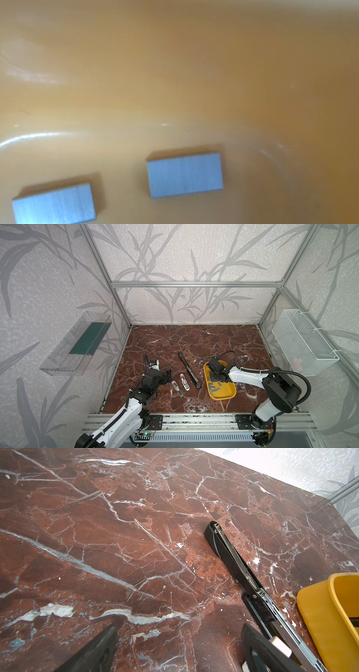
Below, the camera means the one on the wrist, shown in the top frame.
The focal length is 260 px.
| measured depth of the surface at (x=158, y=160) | 9 cm |
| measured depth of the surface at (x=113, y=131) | 9 cm |
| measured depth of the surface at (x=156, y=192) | 9 cm |
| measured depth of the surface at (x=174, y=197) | 9 cm |
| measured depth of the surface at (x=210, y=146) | 10 cm |
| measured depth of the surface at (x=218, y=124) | 10 cm |
